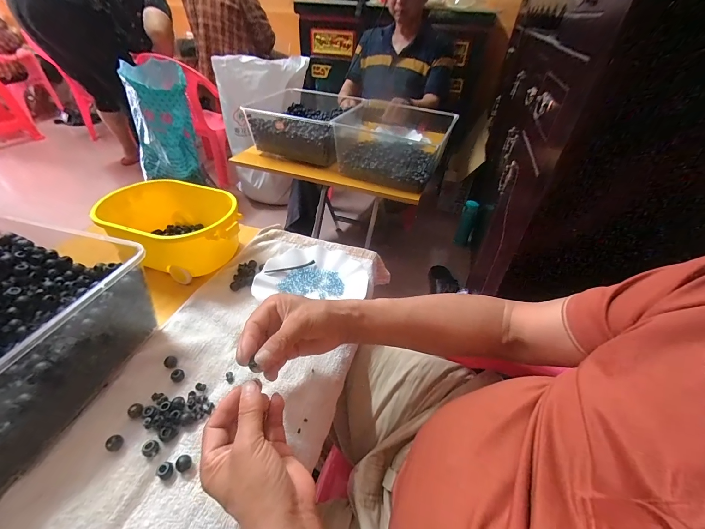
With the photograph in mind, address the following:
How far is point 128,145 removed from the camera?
202.9 centimetres

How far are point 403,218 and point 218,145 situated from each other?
1.077 metres

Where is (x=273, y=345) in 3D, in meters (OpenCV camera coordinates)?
(-0.082, 0.084, 0.324)

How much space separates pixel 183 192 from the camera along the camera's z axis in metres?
0.623

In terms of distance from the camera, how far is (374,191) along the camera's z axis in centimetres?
86.6

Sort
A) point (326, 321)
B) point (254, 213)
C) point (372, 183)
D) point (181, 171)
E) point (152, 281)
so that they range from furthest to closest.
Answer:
point (254, 213)
point (181, 171)
point (372, 183)
point (152, 281)
point (326, 321)

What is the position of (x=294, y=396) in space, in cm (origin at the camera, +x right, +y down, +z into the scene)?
(-7.2, 16.5, 39.0)

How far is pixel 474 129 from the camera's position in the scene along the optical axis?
1558 mm

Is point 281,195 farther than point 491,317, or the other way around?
point 281,195

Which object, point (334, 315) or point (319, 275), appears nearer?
point (334, 315)

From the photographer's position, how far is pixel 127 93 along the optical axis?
4.242 ft

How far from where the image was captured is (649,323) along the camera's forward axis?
0.772 feet

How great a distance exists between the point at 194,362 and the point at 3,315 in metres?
0.224

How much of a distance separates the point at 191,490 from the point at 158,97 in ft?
4.768

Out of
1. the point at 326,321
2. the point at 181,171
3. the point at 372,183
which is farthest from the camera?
the point at 181,171

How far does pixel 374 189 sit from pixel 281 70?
952 millimetres

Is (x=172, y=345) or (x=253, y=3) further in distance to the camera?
(x=253, y=3)

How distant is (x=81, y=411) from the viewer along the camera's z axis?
1.215 feet

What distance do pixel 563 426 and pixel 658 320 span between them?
0.349 ft

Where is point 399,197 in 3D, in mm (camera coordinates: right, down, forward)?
(130, -183, 856)

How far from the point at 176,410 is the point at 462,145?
167.2 cm

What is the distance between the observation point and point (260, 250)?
1.999 feet

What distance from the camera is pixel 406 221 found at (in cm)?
168.1
